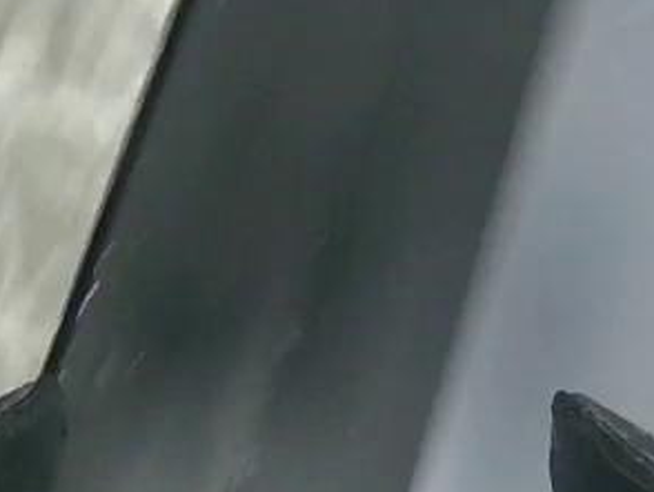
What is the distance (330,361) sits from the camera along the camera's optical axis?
0.263 meters

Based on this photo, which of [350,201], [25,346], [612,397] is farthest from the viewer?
[612,397]

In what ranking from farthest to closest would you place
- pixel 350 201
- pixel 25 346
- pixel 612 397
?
pixel 612 397, pixel 350 201, pixel 25 346

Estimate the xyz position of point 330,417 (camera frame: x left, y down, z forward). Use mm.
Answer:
(-1, 52, 263)

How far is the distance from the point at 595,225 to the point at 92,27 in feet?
0.553

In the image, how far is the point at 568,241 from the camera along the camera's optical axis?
11.20 inches

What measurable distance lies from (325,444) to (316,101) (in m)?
0.104

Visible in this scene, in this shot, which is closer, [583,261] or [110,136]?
[110,136]

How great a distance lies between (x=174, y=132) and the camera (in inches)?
10.10

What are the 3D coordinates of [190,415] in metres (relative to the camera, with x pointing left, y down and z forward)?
(0.040, 0.050, 0.253)

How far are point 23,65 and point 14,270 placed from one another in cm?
5.8

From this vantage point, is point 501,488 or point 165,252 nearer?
point 165,252

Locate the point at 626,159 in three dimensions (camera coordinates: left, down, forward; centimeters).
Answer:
(-10.0, -2.9, 29.1)

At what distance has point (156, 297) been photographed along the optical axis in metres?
0.253

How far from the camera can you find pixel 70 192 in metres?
0.250

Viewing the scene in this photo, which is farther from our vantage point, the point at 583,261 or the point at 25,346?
the point at 583,261

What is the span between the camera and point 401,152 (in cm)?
27.1

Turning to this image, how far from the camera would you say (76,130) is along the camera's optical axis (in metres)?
0.252

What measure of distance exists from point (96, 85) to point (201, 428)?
10.3 cm

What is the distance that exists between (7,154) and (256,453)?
0.111 metres

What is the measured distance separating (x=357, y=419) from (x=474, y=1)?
0.136 m

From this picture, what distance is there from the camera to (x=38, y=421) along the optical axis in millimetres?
135

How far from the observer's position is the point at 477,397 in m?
0.275
